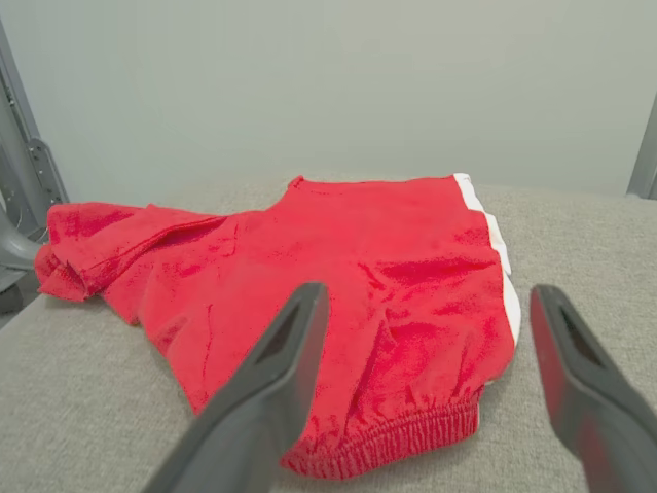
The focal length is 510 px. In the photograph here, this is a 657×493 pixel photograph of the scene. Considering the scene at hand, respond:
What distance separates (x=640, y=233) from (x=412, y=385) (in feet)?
0.84

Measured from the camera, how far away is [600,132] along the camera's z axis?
26.31 inches

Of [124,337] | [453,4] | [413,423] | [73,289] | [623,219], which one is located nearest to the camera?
[413,423]

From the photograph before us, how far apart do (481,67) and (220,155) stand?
0.44 m

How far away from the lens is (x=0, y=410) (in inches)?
10.78

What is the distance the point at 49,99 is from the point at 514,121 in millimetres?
759

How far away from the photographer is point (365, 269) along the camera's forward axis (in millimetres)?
296

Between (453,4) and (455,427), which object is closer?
(455,427)

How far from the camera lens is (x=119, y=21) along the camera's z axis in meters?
0.81

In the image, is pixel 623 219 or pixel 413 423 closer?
pixel 413 423

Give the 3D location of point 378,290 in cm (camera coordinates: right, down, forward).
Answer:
(3.0, 2.5, 28.8)

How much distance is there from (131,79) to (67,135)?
7.22 inches

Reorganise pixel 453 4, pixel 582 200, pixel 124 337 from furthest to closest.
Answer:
pixel 453 4, pixel 582 200, pixel 124 337

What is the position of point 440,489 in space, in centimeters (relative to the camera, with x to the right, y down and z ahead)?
(4.7, 10.2, 20.0)

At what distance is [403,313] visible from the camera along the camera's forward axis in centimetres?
26.2

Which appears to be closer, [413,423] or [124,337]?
[413,423]

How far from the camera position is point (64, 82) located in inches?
35.15

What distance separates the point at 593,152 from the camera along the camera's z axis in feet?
2.25

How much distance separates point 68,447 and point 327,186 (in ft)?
0.88

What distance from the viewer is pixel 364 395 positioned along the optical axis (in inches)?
8.12

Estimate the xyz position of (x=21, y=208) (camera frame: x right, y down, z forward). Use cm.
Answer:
(-53.0, -6.5, 96.6)

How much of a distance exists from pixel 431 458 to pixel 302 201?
24.1cm

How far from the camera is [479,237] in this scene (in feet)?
1.07
